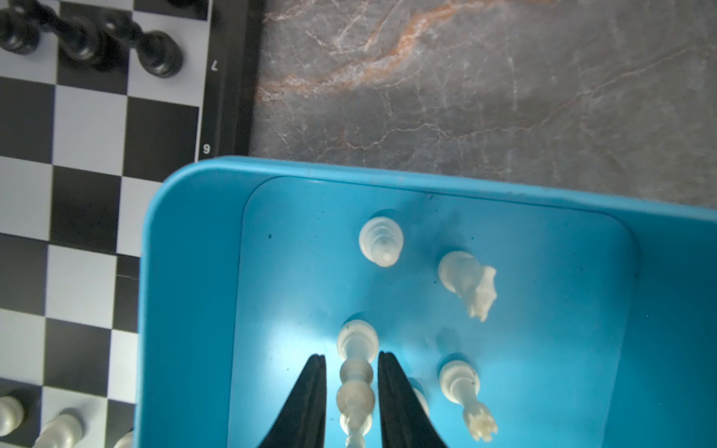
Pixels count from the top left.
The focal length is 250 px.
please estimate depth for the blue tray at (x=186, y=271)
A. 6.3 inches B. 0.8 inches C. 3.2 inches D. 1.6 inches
C
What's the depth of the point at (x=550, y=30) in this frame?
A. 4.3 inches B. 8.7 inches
A
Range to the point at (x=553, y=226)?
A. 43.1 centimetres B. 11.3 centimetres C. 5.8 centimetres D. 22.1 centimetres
B
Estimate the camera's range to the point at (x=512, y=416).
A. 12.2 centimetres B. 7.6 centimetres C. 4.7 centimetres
A
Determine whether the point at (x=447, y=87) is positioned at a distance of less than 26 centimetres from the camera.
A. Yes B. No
A
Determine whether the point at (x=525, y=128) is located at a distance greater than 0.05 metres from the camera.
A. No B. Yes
B
